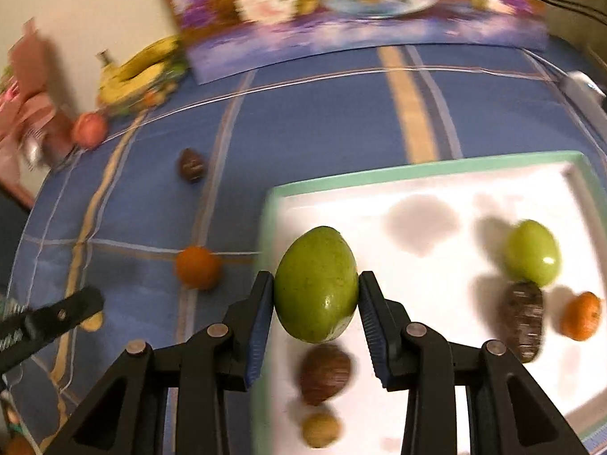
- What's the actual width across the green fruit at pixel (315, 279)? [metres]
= 0.034
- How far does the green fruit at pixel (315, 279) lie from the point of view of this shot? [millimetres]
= 101
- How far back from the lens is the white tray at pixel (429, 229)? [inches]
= 7.5
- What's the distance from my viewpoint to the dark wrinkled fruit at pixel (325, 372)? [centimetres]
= 13.4
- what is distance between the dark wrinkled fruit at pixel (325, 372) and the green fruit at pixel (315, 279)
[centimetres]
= 7.3
